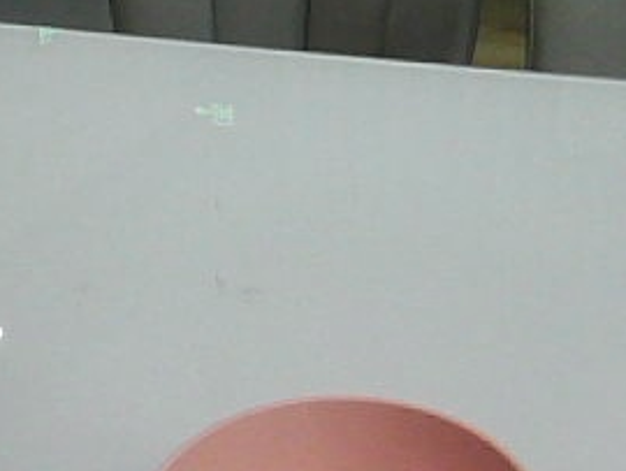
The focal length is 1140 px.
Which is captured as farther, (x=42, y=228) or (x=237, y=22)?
(x=237, y=22)

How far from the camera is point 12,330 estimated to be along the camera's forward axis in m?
0.577

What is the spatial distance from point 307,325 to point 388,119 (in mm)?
295

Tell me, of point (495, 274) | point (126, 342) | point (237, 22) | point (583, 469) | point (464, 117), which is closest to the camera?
point (583, 469)

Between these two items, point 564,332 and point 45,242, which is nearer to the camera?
point 564,332

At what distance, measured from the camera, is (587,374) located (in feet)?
1.772

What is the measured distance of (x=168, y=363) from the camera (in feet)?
1.806

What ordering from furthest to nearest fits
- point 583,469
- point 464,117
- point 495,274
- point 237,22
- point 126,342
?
point 237,22 → point 464,117 → point 495,274 → point 126,342 → point 583,469

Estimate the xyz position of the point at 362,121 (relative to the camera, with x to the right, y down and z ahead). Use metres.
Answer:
(0.036, -0.082, 0.835)

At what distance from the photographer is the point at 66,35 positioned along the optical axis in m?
1.026

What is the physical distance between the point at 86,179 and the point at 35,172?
0.039 meters

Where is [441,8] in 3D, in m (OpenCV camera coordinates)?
(0.145, -0.255, 1.304)

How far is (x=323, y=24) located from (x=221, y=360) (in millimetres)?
963

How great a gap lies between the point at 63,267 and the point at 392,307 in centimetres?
18.7

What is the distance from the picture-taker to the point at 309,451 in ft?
1.372

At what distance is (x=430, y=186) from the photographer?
73.4 cm

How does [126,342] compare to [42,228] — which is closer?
[126,342]

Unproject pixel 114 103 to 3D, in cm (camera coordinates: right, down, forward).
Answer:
(-15.1, -10.0, 87.5)

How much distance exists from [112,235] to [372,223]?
15.5 centimetres

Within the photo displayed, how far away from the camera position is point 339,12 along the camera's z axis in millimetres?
1436

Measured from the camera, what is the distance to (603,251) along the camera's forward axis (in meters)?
0.651

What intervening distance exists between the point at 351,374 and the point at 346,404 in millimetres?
119

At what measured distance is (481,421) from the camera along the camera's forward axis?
1.663 feet
